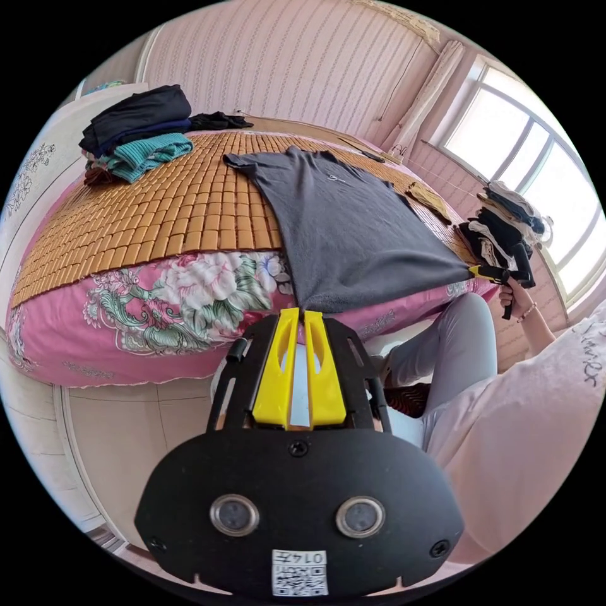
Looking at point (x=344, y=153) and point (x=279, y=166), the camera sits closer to point (x=279, y=166).
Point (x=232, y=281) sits 7.6 inches from the camera.
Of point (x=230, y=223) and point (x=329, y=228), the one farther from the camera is point (x=329, y=228).
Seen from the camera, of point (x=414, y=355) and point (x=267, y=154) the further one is point (x=414, y=355).
